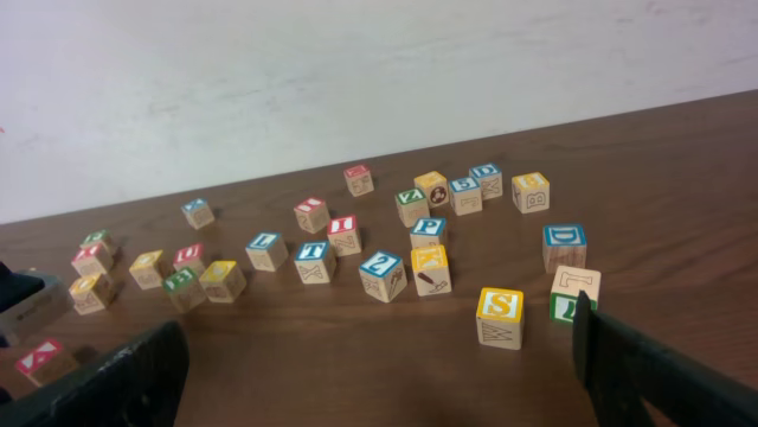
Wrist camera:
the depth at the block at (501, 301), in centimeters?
About 27.4 centimeters
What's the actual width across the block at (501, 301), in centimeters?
About 3.1 centimeters
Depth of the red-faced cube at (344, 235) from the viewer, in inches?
About 15.8 inches
